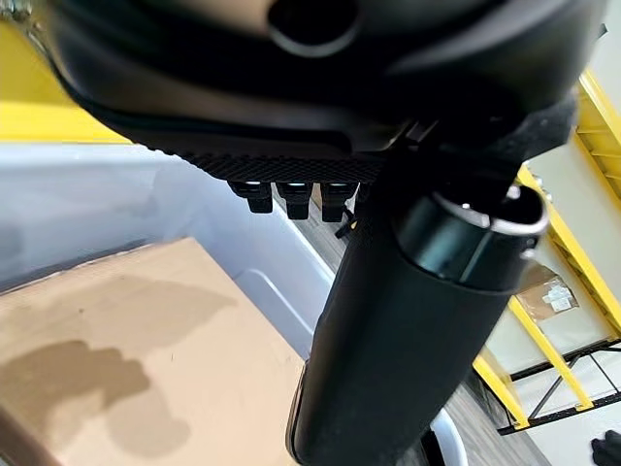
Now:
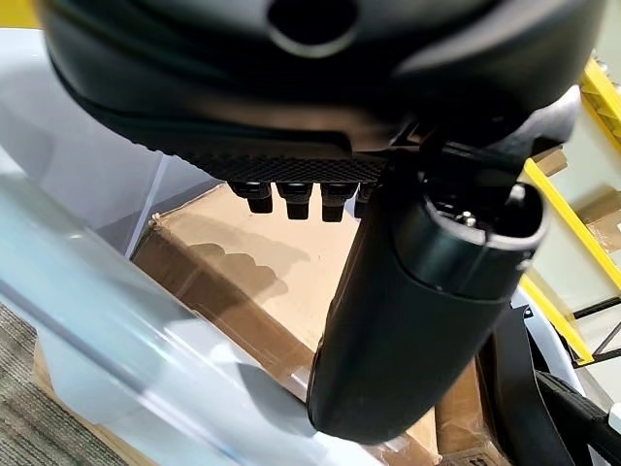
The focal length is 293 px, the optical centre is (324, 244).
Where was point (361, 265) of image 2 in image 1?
on the gripper
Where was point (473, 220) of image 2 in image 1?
moved
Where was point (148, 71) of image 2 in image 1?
on the gripper
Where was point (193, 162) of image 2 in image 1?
on the gripper
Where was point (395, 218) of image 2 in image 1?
on the gripper
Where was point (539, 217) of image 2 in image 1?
on the gripper
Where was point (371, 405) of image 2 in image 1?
on the gripper
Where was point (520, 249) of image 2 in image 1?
on the gripper
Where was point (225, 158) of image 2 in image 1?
on the gripper
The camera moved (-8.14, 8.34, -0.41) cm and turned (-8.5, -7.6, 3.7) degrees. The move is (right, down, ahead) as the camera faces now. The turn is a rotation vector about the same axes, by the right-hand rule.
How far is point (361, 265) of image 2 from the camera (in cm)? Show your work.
Same point in image 1: it moves with the camera, so can't triangulate
Depth ≈ 7.8 cm
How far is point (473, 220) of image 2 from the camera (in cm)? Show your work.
Same point in image 1: it moved, so can't triangulate
Depth ≈ 6.2 cm
